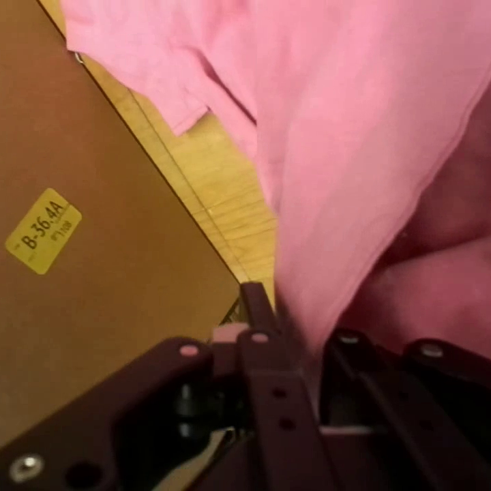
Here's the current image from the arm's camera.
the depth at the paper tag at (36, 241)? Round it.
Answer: 27 centimetres.
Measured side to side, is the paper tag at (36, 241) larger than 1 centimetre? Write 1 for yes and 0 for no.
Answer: 1
